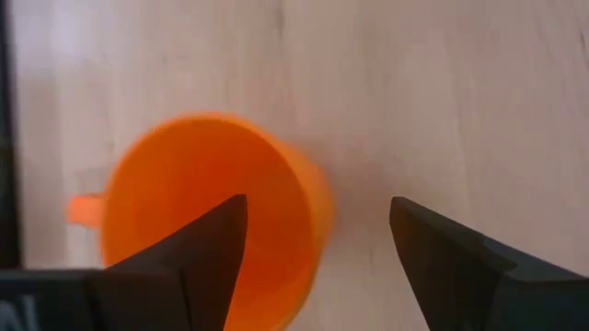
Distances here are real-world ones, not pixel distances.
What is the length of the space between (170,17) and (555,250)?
0.279 metres

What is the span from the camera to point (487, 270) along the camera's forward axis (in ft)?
0.203

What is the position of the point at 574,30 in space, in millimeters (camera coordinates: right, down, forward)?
(149, -72, 158)

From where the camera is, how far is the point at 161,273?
54mm

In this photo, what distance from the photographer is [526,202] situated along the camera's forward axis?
0.160 meters

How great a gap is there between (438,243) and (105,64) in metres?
0.252

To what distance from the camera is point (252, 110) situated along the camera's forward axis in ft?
0.645

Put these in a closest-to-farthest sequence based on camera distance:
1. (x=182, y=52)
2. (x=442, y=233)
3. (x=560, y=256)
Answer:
1. (x=442, y=233)
2. (x=560, y=256)
3. (x=182, y=52)

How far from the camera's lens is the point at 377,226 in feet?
0.582

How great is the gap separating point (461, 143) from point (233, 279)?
5.76 inches

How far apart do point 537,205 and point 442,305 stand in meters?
0.124

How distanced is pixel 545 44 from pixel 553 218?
9.4 cm

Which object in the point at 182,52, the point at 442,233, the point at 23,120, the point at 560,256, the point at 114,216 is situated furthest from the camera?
the point at 23,120

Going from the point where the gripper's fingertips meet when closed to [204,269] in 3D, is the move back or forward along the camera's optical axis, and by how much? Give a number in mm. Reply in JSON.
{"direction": "back", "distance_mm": 44}

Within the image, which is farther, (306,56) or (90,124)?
(90,124)

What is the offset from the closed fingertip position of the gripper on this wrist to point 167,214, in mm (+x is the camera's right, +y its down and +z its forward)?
(-69, 4, 28)

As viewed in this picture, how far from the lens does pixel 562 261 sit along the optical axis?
15.6 cm

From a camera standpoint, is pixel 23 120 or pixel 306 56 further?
pixel 23 120

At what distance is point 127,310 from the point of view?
1.54 inches

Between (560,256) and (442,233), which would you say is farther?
(560,256)

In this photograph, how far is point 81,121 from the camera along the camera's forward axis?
0.227m

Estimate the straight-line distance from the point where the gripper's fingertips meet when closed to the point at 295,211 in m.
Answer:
0.074

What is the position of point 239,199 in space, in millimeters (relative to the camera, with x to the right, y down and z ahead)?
(-18, 11, 98)

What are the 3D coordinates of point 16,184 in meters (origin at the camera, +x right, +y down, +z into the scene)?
(-0.225, 0.015, 0.239)

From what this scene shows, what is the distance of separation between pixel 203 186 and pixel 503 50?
180 millimetres

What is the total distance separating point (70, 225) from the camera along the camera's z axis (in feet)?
0.742

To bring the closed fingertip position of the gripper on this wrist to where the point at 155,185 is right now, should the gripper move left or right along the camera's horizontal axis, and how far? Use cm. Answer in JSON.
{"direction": "left", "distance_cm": 7.0}
